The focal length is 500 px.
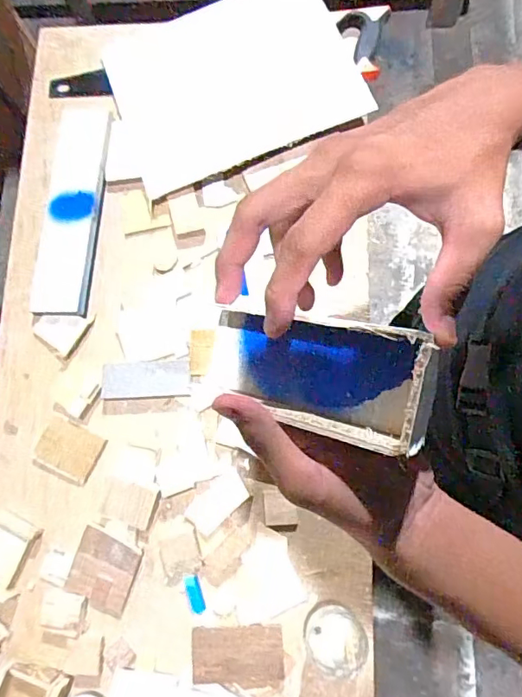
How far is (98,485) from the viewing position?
0.648m

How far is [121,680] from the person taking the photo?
601 mm

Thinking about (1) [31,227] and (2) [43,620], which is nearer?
(2) [43,620]

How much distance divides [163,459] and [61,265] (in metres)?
0.309

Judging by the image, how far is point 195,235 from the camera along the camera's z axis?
71.0 cm

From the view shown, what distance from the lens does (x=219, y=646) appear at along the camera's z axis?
0.596m

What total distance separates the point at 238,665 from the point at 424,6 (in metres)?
1.793

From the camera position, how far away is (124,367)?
26.41 inches

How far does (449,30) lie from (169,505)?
168.4 cm

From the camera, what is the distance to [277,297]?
241 millimetres

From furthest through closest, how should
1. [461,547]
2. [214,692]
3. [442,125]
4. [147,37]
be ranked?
[147,37] > [214,692] > [461,547] > [442,125]

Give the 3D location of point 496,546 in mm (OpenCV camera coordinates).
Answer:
(136, 115, 288)

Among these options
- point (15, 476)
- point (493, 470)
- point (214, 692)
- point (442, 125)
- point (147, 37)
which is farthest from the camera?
point (147, 37)

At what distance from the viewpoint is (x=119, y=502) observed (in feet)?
2.089

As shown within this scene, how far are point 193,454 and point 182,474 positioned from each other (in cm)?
2.9

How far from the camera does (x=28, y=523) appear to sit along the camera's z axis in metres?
0.647

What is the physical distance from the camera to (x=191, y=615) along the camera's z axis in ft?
2.018

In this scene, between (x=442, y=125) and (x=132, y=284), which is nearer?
(x=442, y=125)

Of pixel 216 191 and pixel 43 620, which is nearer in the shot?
pixel 43 620

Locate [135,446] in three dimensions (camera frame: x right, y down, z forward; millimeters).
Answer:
(-165, 129, 655)

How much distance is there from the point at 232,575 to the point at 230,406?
448mm

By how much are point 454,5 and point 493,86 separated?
167.6 cm

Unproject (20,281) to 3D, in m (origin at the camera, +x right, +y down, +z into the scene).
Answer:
(-0.341, -0.095, 0.708)
